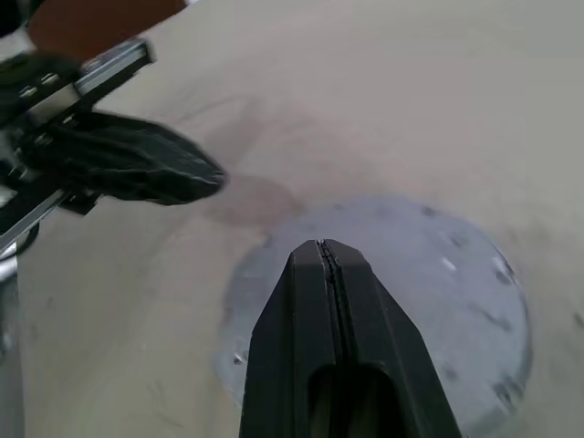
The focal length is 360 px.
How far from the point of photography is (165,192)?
0.142 metres

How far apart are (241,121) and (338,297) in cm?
23.4

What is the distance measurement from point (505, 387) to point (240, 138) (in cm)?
22.1

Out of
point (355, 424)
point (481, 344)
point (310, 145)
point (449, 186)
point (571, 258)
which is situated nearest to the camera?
point (355, 424)

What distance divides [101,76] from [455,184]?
178 millimetres

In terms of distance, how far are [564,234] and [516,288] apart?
0.186ft

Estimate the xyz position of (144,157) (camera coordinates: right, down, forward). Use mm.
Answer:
(-56, -24, 140)

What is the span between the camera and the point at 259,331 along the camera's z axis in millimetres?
65

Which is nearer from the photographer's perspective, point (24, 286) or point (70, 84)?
point (70, 84)

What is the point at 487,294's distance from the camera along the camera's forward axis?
0.316 ft

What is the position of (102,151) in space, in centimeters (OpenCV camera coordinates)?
(-7.6, -2.7, 14.5)

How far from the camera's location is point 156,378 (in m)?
0.158

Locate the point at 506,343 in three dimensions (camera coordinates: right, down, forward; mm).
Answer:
(58, 33, 93)

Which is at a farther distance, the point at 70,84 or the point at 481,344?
the point at 70,84

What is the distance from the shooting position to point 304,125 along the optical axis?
0.817 feet

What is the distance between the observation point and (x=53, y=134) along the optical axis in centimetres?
15.2

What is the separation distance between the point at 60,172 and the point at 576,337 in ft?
0.663

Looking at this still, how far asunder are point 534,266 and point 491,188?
0.044m

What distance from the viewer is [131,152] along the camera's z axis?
0.465ft

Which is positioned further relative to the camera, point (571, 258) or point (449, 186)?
point (449, 186)

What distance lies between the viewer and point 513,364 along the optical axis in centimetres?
9.3

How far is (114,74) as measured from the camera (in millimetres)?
173

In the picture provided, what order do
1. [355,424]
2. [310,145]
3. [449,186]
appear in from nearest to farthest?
[355,424] < [449,186] < [310,145]
